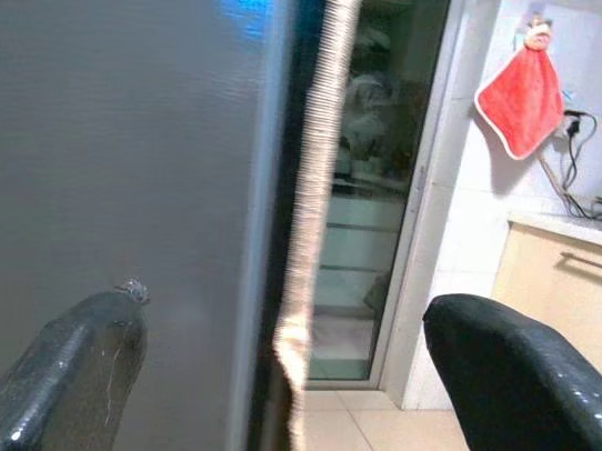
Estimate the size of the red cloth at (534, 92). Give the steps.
True span ~ 20.3 cm
Edges: (497, 130), (555, 72)
Apparent span = sqrt((555 - 497)**2 + (130 - 72)**2) = 82 px
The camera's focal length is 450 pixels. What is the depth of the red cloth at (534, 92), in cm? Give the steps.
Depth = focal length * true span / apparent span = 450 * 20.3 / 82 = 111.4 cm
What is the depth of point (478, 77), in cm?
119.3
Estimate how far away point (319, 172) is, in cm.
21.3
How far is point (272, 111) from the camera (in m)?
0.197
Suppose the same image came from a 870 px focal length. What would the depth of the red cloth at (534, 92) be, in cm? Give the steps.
Depth = focal length * true span / apparent span = 870 * 20.3 / 82 = 215.4 cm
